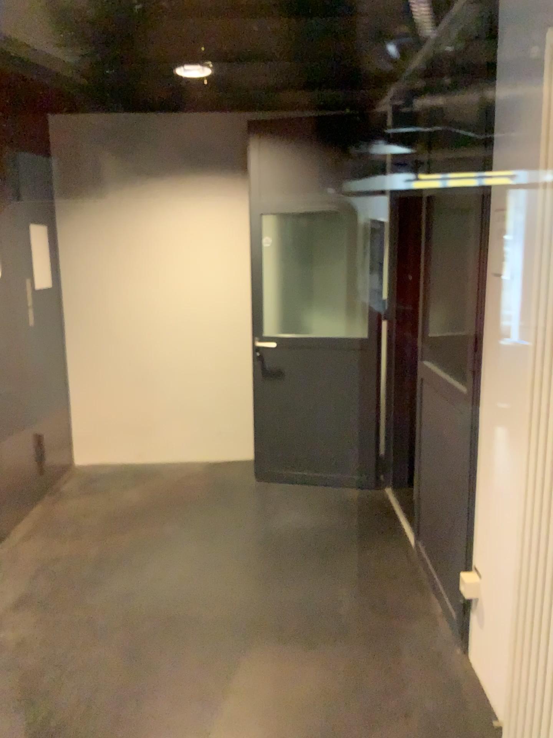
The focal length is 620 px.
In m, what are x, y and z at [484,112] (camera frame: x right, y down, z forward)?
(0.74, -0.88, 2.19)

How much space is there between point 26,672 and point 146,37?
276 centimetres

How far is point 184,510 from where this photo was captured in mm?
3883

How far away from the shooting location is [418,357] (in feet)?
10.6

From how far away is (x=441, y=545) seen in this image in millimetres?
2713

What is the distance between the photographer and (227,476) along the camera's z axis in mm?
4492

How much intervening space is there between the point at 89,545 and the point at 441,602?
1.93 meters

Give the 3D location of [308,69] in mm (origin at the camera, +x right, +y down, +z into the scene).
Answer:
(176, -1557, 3312)

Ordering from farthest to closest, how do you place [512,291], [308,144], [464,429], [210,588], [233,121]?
[233,121]
[308,144]
[210,588]
[464,429]
[512,291]

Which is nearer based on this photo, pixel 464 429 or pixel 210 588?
pixel 464 429

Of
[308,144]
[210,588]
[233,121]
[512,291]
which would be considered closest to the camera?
[512,291]

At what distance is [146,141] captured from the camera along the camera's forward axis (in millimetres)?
4422

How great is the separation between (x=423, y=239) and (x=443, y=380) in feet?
2.43

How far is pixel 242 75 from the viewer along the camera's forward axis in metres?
3.41

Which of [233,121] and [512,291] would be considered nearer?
[512,291]

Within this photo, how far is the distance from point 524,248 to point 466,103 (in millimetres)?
740

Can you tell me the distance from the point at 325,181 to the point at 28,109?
189cm

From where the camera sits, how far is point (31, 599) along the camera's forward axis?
295cm

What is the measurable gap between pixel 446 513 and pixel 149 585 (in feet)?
4.85

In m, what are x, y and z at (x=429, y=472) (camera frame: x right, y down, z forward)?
(0.74, 0.54, 2.99)

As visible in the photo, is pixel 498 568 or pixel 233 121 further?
pixel 233 121

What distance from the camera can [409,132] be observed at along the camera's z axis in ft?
10.3

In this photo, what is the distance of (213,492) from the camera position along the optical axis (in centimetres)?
417
